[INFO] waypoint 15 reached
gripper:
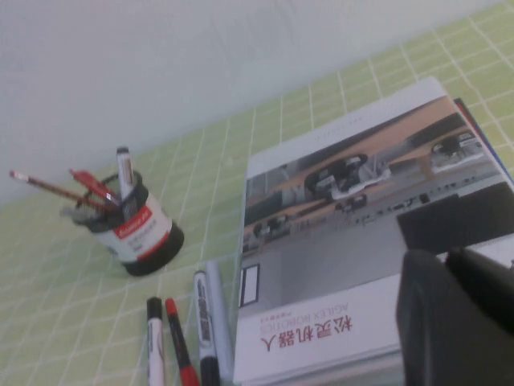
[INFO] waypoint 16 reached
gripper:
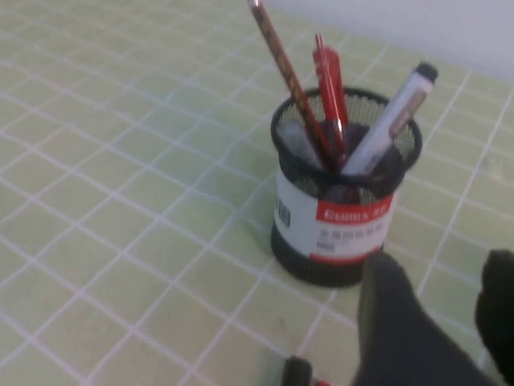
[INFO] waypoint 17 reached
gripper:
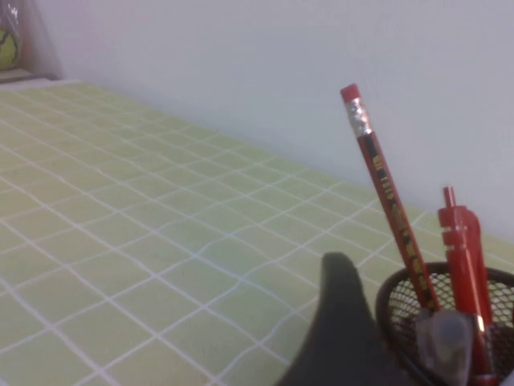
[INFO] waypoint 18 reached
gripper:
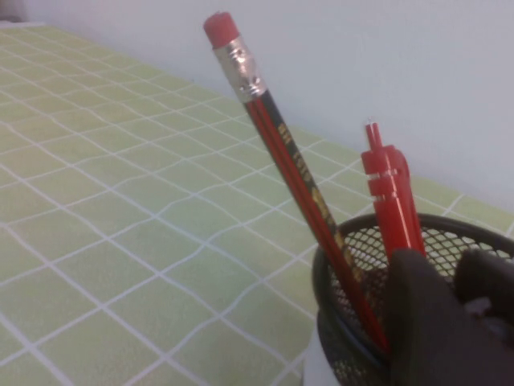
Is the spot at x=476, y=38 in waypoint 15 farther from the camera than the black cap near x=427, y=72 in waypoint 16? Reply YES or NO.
YES
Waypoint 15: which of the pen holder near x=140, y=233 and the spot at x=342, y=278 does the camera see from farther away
the pen holder near x=140, y=233
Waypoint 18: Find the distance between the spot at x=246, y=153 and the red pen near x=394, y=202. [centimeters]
31.4 centimeters
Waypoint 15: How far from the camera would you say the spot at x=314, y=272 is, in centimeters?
36.4 centimeters
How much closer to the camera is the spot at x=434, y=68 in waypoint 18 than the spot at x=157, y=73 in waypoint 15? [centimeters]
34.4 centimeters
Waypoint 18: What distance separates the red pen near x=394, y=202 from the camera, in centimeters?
15.7 centimeters
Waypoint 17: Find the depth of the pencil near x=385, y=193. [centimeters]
20.2 centimeters
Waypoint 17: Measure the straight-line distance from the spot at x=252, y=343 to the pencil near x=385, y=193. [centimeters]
14.7 centimeters
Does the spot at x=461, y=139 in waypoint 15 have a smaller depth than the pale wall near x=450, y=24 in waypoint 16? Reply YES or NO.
YES
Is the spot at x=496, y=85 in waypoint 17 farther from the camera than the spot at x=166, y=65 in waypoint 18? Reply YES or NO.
NO
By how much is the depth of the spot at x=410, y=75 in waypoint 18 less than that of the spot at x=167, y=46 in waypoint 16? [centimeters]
12.3 centimeters
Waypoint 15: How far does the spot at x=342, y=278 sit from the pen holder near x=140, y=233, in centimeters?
26.9 centimeters
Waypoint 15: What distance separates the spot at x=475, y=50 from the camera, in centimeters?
60.7 centimeters
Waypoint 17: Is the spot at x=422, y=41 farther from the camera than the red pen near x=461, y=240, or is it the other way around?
the spot at x=422, y=41
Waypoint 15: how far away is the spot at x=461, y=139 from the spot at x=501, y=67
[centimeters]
22.0 centimeters
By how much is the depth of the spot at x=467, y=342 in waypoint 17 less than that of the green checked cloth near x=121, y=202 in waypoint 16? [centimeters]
21.7 centimeters
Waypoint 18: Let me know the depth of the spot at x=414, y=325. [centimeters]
8.0 centimeters
